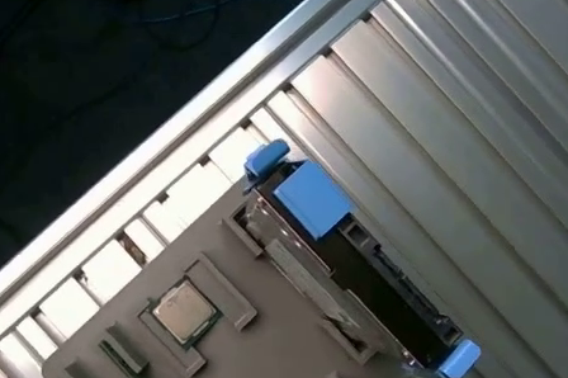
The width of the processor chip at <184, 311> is 36mm.
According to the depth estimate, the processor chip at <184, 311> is 334mm from the camera.
